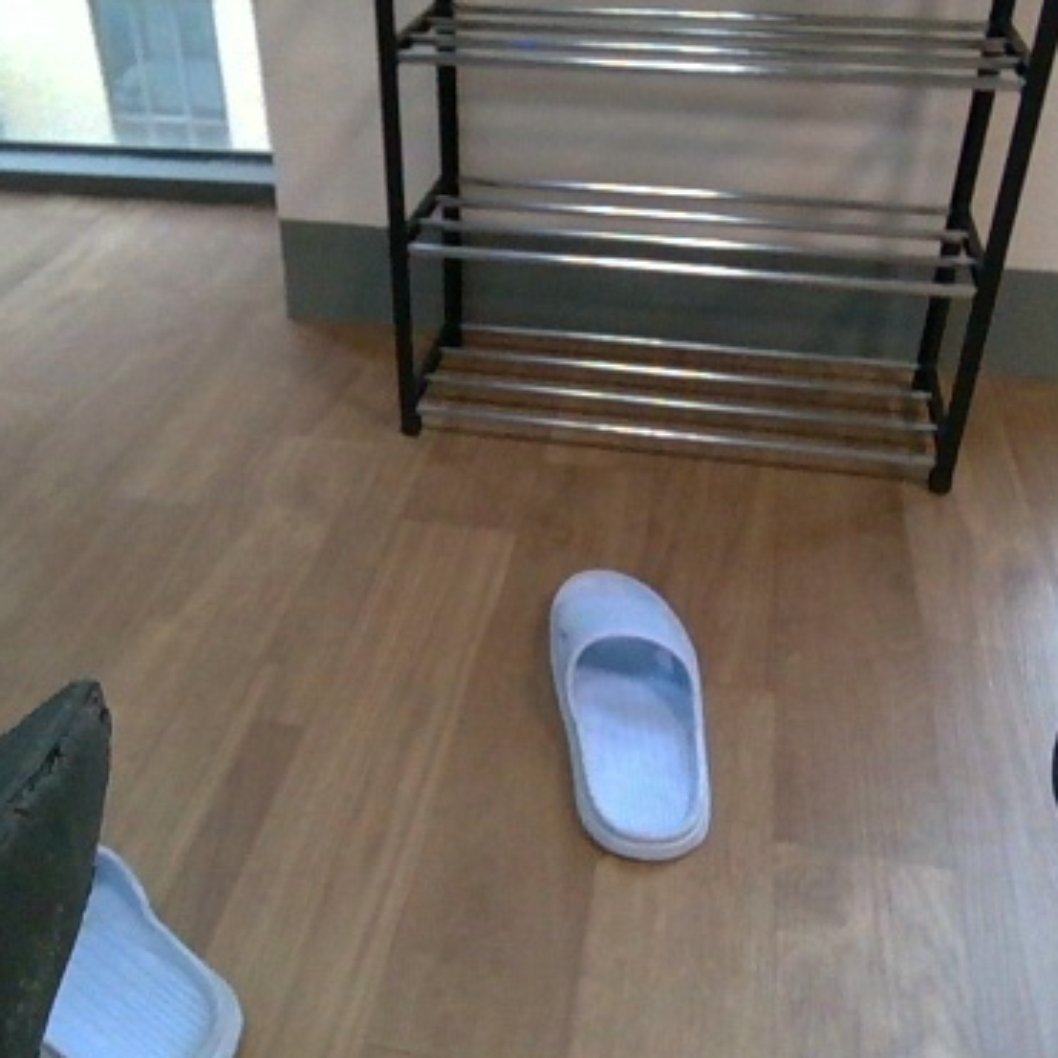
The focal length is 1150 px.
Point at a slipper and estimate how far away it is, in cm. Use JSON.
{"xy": [632, 715], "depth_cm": 80.5}
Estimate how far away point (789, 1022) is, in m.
0.64
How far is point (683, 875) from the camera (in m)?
0.72
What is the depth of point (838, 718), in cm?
82.8
